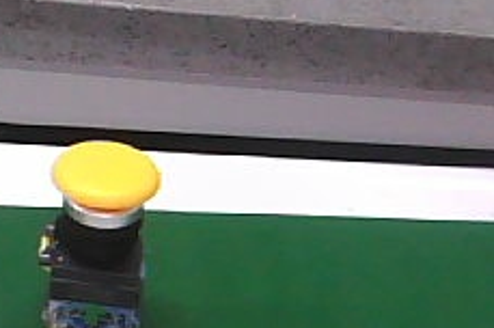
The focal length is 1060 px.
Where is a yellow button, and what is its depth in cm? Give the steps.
Pixel: (102, 175)
Edges: (52, 168), (157, 183)
Size in the image = √((157 - 52)² + (183 - 168)²) = 106 px
Actual size ≈ 3.7 cm
Distance from the camera = focal length × actual size / size in the image = 1060 × 3.7 / 106 = 37.0 cm
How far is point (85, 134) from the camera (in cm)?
64.7
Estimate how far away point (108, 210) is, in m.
0.365
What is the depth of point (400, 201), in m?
0.643
